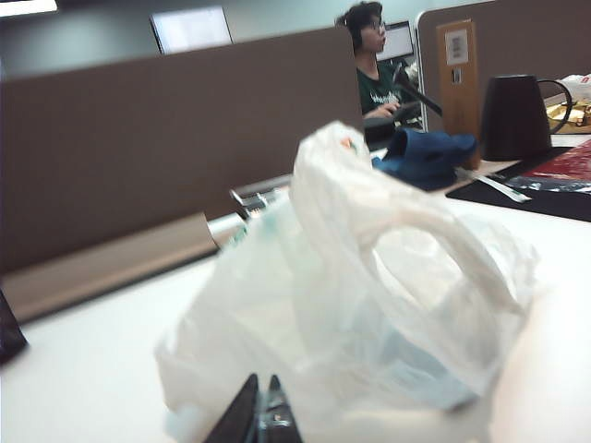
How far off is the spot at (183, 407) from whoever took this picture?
0.307 metres
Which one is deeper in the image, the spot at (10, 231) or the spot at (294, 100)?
the spot at (294, 100)
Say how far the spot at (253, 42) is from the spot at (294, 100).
0.133 metres
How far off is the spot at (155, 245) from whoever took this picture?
0.740 metres
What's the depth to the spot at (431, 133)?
0.825 metres
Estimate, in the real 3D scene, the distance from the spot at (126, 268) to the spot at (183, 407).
0.470 metres
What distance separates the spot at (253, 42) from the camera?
0.789 metres
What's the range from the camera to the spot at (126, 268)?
0.721 metres
